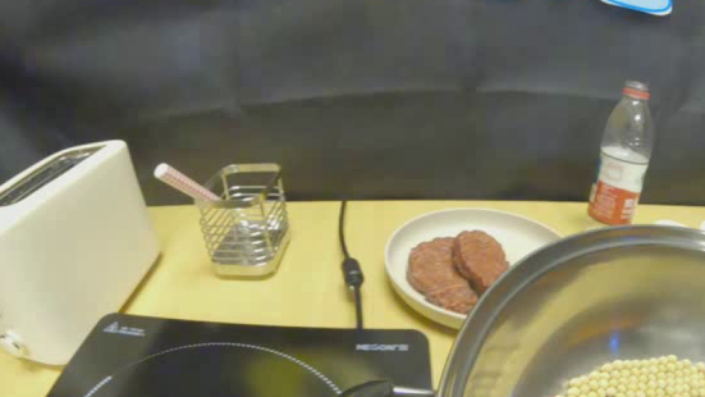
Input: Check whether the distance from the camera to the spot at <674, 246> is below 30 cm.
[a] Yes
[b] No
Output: a
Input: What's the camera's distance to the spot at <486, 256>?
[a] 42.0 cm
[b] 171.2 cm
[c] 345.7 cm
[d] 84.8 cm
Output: a
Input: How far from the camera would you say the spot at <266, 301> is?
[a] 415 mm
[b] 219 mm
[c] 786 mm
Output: a
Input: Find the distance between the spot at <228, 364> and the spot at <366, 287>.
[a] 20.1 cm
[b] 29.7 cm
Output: a
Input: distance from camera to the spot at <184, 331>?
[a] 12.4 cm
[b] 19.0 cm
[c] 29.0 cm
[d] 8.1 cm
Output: c
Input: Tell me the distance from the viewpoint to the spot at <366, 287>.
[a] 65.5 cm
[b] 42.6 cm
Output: b
